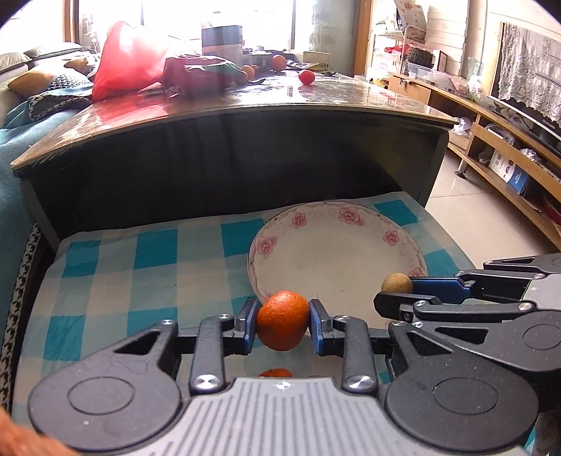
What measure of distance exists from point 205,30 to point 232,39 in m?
0.069

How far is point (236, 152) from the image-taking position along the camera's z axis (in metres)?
0.281

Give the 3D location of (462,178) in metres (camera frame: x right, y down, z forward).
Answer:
(0.943, -0.341, 1.105)

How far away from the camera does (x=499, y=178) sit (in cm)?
89.5

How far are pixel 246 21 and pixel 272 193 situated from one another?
2.508 metres

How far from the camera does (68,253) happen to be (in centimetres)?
26.5

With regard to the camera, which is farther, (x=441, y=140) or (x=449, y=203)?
(x=449, y=203)

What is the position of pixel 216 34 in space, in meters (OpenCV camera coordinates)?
(-0.145, -0.456, 0.423)

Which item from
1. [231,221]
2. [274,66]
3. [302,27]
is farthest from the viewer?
[302,27]

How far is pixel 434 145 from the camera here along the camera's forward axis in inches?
13.74

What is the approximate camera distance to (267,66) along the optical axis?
0.545 metres

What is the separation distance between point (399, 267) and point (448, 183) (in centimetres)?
107.6

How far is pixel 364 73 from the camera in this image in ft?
6.992

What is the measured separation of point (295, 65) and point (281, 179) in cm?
52.2

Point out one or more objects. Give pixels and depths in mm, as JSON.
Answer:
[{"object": "orange", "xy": [282, 320], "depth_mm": 134}]

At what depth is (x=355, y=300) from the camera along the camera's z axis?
24.7 centimetres

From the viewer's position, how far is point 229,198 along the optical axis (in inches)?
12.89

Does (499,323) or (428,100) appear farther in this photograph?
(428,100)
